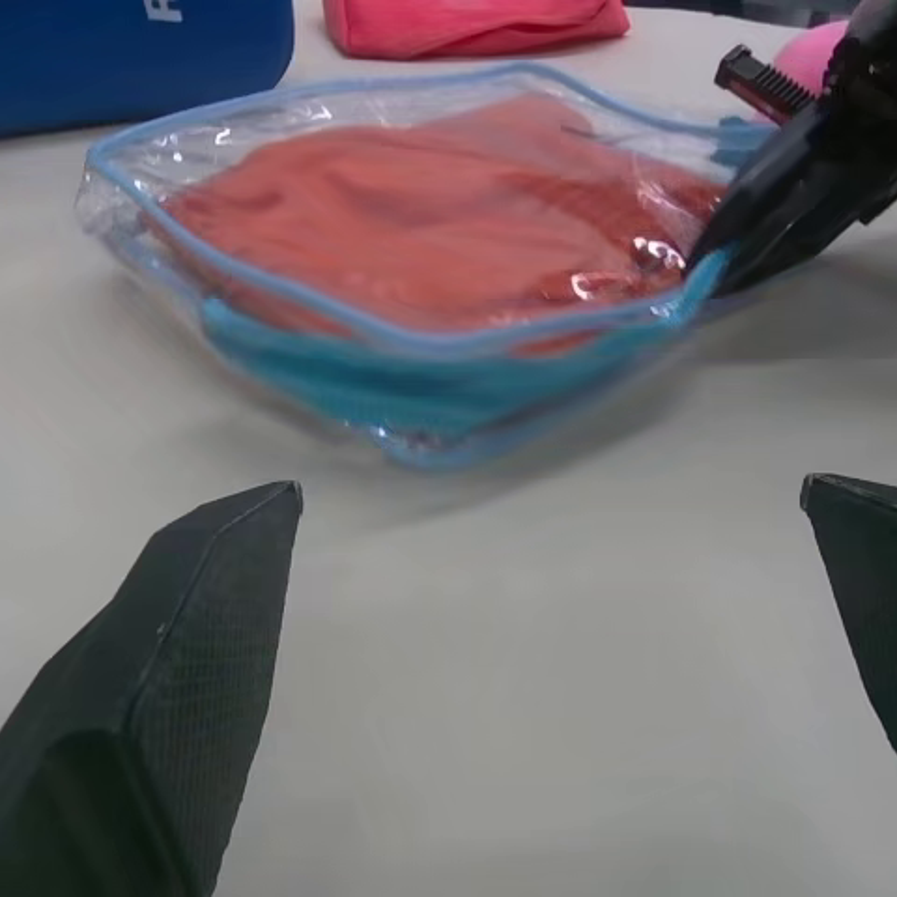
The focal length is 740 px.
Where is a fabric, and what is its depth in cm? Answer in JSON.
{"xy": [378, 28], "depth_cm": 55.6}
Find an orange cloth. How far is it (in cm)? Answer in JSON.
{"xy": [490, 215], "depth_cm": 23.6}
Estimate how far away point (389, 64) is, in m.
0.546
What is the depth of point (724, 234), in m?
0.226
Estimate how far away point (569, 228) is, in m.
0.238
